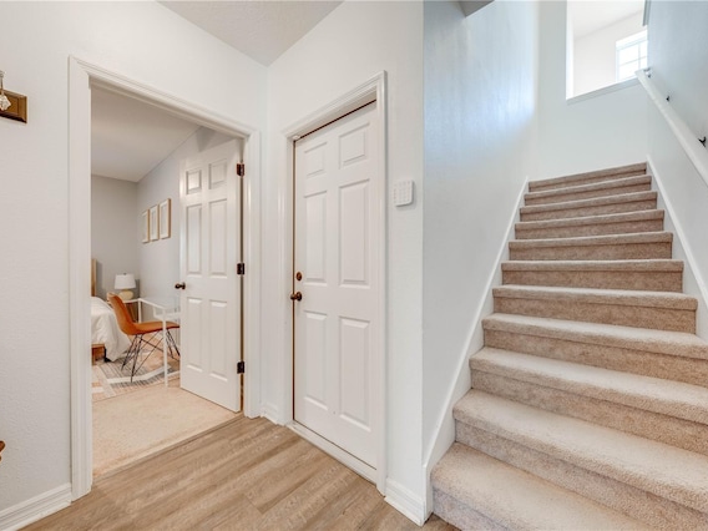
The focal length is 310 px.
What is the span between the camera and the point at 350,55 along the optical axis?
169 cm

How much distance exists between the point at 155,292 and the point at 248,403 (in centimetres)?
354

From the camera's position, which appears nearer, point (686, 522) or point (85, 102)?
point (686, 522)

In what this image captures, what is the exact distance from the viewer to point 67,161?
59.1 inches

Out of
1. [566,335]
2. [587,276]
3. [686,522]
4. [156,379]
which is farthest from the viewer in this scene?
[156,379]

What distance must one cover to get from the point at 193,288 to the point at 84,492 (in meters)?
1.46

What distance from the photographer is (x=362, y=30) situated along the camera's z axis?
1.63m

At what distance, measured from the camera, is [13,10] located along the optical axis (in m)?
1.38

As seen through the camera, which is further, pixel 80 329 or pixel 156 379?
pixel 156 379

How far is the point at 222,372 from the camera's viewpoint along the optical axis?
96.2 inches

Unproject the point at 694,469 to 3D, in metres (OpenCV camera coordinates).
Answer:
(1.20, 0.71, 1.03)

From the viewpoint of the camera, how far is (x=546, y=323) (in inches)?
67.8

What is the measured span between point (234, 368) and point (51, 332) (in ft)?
3.64

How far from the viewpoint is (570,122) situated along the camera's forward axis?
3.93 meters

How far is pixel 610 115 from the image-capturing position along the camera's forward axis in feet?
12.0

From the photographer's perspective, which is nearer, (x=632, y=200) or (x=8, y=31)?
(x=8, y=31)

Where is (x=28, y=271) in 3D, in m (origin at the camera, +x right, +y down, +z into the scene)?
(-1.41, 0.02, 1.41)

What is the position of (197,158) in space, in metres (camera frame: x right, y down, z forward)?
(-1.32, -0.91, 2.69)

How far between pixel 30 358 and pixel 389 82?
80.3 inches

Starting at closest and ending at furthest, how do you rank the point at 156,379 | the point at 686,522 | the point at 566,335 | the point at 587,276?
1. the point at 686,522
2. the point at 566,335
3. the point at 587,276
4. the point at 156,379

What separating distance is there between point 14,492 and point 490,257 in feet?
8.78

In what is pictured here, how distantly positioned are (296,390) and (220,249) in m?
1.22

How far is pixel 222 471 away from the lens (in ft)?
5.54
